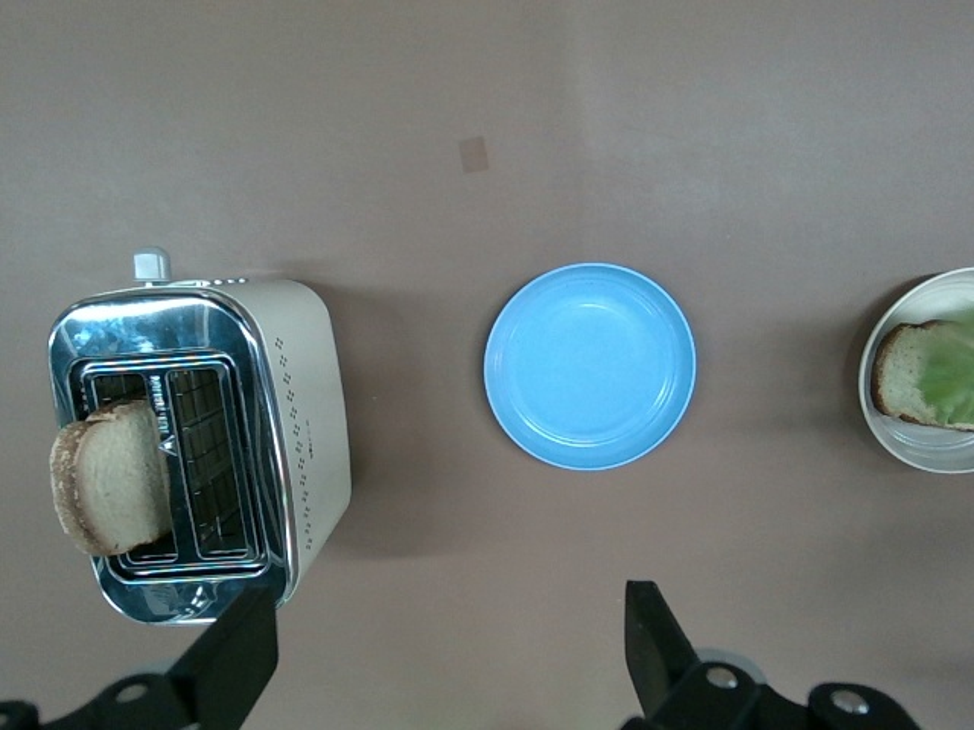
Depth comparison between the toaster and the blue plate: which is farther? blue plate
What does the bread slice @ (110, 478) measure across? I need it in cm. 7.3
What is the depth value of the bread slice @ (110, 478)? I need it in cm. 38.8
Quick check: width of the blue plate? I need it in cm. 19.9
The toaster @ (232, 358) from the bread slice @ (110, 478), distance? I need it in cm. 11.2
